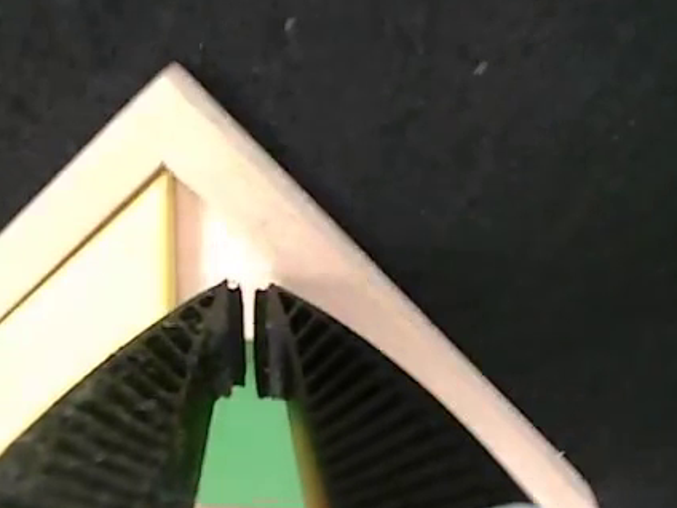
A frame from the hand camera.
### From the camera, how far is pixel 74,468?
3.5 inches

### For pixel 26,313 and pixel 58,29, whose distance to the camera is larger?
pixel 26,313

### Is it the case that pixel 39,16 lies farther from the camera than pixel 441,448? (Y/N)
Y

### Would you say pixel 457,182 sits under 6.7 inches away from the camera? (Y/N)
Y

